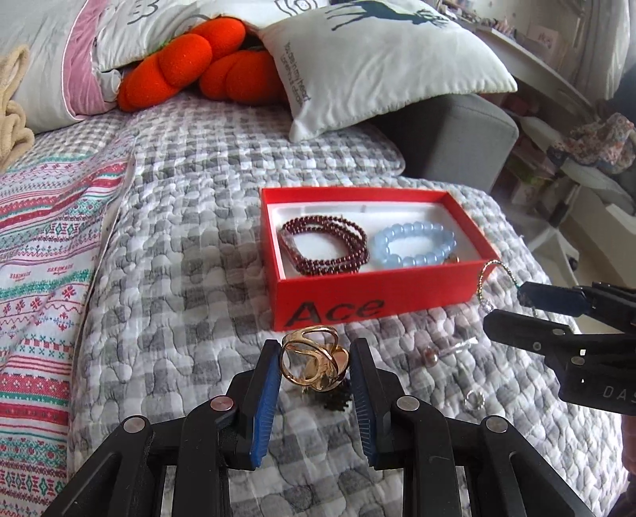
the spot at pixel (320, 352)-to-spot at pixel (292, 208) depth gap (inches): 4.0
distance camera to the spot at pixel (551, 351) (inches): 4.1
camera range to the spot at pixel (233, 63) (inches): 19.8
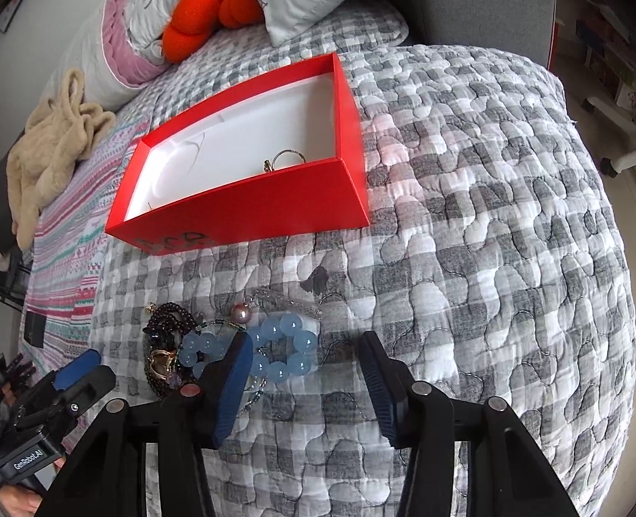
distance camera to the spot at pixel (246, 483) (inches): 4.3
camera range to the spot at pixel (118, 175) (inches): 14.8
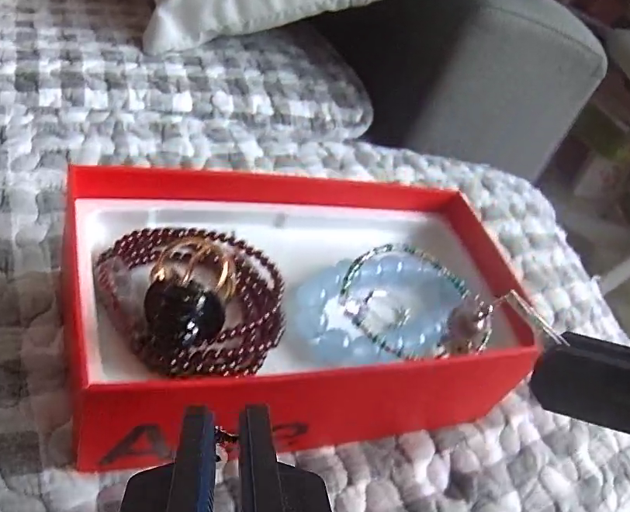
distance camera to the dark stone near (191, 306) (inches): 6.3
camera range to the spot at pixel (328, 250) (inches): 9.4
